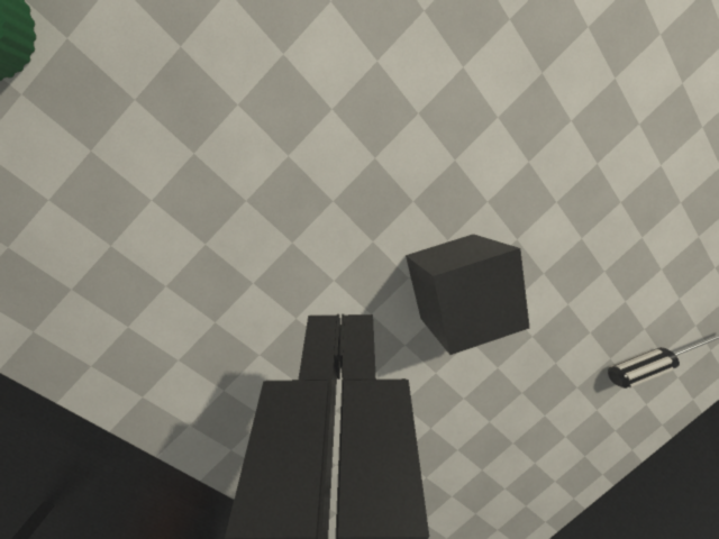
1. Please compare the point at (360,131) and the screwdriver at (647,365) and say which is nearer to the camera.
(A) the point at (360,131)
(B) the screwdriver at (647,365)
A
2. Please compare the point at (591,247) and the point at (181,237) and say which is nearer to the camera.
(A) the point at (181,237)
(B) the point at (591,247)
A
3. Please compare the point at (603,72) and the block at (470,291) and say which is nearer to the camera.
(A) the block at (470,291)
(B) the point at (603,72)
A
